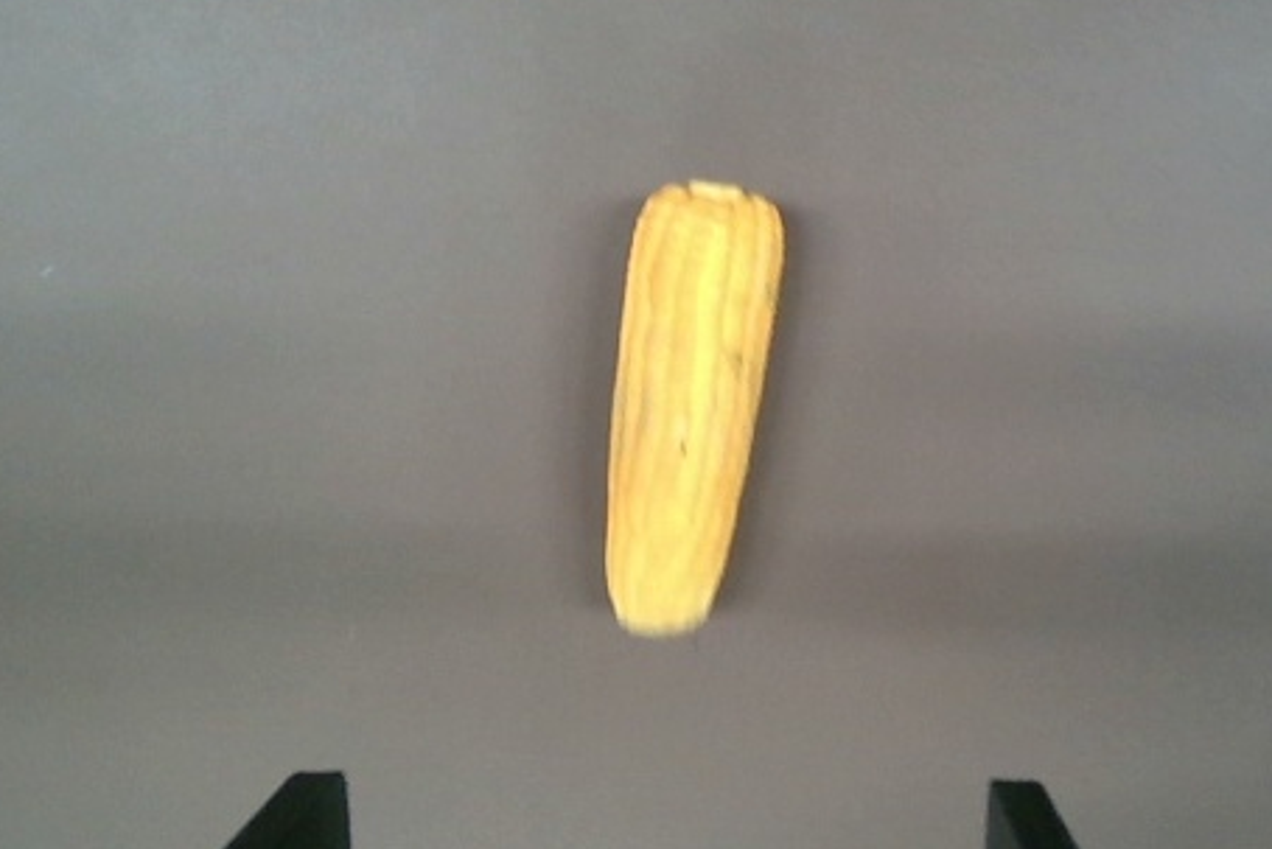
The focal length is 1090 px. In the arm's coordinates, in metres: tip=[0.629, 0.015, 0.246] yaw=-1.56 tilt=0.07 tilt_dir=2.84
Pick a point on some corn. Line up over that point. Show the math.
Corn: at (693, 413)
Going straight down, the gripper lands at: (724, 475)
Offset right in the picture ~ -0.010 m
Offset up in the picture ~ 0.023 m
Picture right, in the arm's axes = (cos(yaw), sin(yaw)) = (cos(-1.56), sin(-1.56)) = (0.011, -1.000)
Picture up, in the arm's axes = (-sin(yaw), cos(yaw)) = (1.000, 0.011)
Move = offset right * picture right + offset up * picture up = -0.010 * (0.011, -1.000) + 0.023 * (1.000, 0.011) = (0.023, 0.010) m
Target = tip + move = (0.629, 0.015) + (0.023, 0.010) = (0.652, 0.025) m
Length of the move = sqrt(0.023**2 + 0.010**2) = 0.025 m
Lined up before the move (within 0.02 m)? 0.025 >= 0.02, so no
